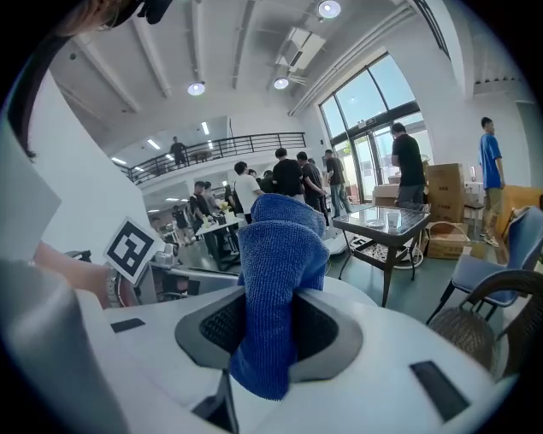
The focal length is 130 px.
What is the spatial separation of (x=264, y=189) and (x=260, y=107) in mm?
4838

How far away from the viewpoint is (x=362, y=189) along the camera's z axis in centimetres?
405.9

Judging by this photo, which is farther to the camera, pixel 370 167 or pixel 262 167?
pixel 262 167

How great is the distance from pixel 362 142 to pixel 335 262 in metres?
4.310

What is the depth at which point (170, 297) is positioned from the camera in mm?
131

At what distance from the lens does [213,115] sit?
13.897 feet

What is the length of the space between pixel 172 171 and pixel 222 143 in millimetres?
2219

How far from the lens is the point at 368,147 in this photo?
3.364 meters

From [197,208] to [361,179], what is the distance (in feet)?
16.592

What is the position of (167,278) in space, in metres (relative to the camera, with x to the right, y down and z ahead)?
(-0.139, 0.080, 0.133)

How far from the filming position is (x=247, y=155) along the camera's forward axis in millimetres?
4633

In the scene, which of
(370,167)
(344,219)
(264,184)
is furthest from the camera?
(370,167)

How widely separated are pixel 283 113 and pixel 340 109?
2.508 meters

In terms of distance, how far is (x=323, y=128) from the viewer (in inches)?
175.94

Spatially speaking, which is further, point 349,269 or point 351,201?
point 351,201

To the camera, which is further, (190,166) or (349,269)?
(190,166)

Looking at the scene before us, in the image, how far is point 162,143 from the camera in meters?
4.003

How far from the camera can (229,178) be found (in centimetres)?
494.0

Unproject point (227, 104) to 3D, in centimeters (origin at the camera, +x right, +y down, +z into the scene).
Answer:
(-182.3, -467.2, 422.4)

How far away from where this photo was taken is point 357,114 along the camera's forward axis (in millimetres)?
3157

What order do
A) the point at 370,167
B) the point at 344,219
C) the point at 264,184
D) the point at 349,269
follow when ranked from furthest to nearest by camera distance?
the point at 370,167, the point at 264,184, the point at 349,269, the point at 344,219

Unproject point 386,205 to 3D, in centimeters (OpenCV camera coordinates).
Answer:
(211.9, -22.9, 190.2)

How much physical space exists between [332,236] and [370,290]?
1320 millimetres
